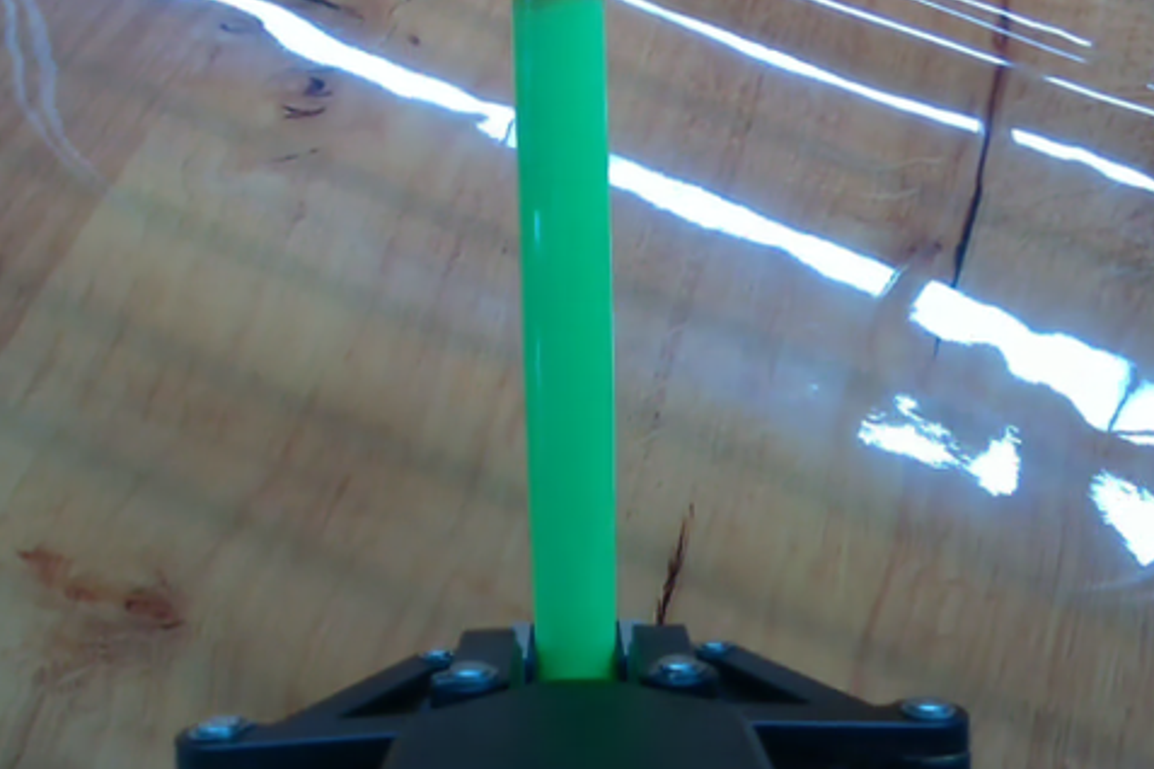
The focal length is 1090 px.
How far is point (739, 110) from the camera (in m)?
0.393
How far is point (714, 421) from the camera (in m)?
0.345
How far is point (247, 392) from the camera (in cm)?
33.7
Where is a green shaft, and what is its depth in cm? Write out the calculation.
Pixel: (562, 44)
Edge pixels: (524, 335), (611, 332)
Size in pixels = √((611 - 524)² + (335 - 332)²) = 87 px
True size ≈ 1.1 cm
Depth = focal length · true size / size in pixels = 1090 · 1.1 / 87 = 13.8 cm
